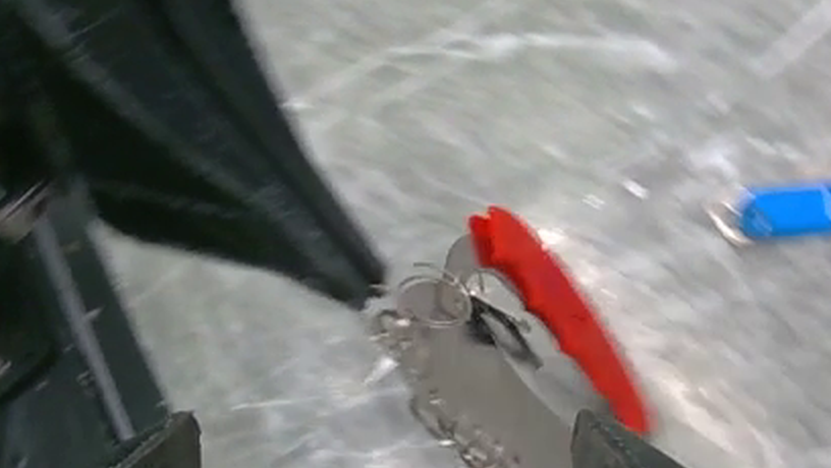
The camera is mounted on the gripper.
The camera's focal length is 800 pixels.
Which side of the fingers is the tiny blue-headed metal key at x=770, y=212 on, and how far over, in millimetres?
Right by 153 mm

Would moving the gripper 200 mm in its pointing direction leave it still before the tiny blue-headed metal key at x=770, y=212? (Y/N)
N

